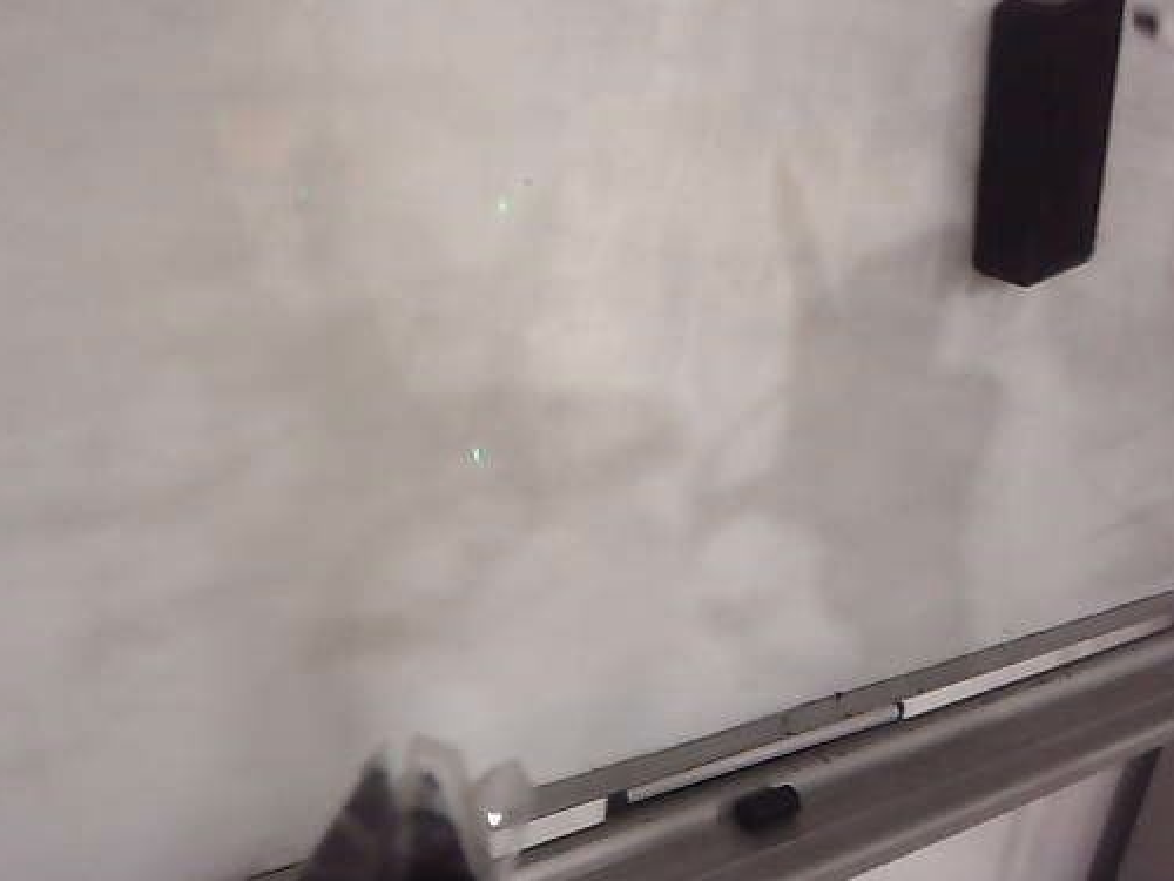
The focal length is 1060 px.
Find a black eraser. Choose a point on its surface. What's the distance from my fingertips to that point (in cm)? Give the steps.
Where the fingertips would meet: pixel (401, 792), depth ≈ 21.8 cm
Black eraser: pixel (1046, 132), depth ≈ 45.0 cm
Forward = object depth - fingertip depth = 45.0 - 21.8 = 23.2 cm
Right of the fingertips ≈ 25.2 cm
Down from the fingertips ≈ -18.9 cm
Distance = √(forward² + right² + down²) = √(23.2² + 25.2² + (-18.9)²) = 39.1 cm
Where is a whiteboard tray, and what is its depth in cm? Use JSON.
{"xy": [994, 738], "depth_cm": 62.0}
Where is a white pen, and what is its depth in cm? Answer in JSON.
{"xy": [759, 755], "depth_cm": 56.6}
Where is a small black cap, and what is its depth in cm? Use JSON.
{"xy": [764, 804], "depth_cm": 54.6}
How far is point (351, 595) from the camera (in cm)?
41.2
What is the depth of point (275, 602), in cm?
39.8
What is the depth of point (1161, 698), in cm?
66.1
